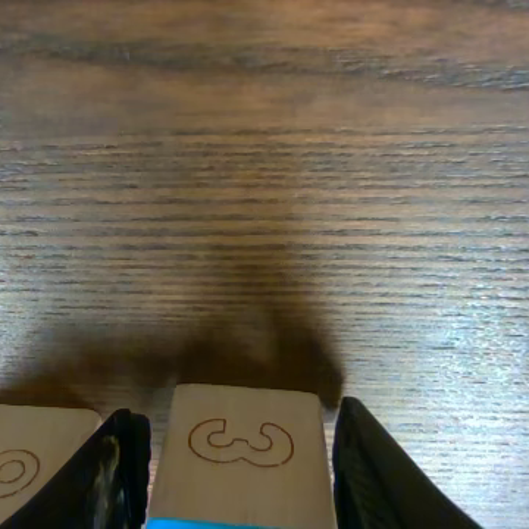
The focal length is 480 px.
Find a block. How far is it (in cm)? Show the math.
Pixel: (241, 476)
Edges: (162, 456), (326, 456)
Apparent span = 326 − 162 = 164 px
Physical span ≈ 2.9 cm
Depth = focal length × physical span ÷ apparent span = 480 × 2.9 ÷ 164 = 8.5 cm
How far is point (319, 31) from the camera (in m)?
0.067
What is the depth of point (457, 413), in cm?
9.8
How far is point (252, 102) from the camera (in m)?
0.072
